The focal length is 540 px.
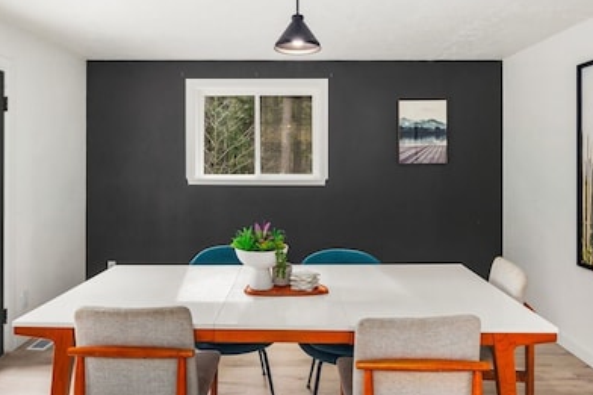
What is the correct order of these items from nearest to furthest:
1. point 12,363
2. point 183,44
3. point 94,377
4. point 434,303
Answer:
point 94,377, point 434,303, point 12,363, point 183,44

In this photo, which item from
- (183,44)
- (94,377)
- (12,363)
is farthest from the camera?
(183,44)

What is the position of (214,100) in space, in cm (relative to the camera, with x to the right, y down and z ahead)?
(-78, -91, 503)

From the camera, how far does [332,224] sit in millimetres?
4981

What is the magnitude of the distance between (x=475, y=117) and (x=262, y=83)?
1.97 m

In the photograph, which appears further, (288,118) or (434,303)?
(288,118)

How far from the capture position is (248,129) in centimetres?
503

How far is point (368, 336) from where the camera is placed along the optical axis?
1829mm

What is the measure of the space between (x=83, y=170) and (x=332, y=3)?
2.86m

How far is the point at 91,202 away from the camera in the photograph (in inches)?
194

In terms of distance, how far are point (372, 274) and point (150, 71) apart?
3065 millimetres

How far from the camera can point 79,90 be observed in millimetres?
4764

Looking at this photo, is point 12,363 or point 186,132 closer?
point 12,363

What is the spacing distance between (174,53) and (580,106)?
318cm

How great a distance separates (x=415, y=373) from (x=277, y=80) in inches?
139

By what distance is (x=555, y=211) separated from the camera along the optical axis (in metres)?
4.06

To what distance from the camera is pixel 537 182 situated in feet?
14.2

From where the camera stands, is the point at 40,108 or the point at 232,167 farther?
the point at 232,167

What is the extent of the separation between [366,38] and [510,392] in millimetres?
2877

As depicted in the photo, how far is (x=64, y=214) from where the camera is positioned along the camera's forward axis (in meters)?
4.52

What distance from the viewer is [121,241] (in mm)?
4938

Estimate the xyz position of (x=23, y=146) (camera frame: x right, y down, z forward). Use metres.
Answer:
(-1.97, -0.37, 3.84)

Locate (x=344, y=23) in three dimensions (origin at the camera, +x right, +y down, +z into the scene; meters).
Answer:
(0.32, -1.19, 3.68)
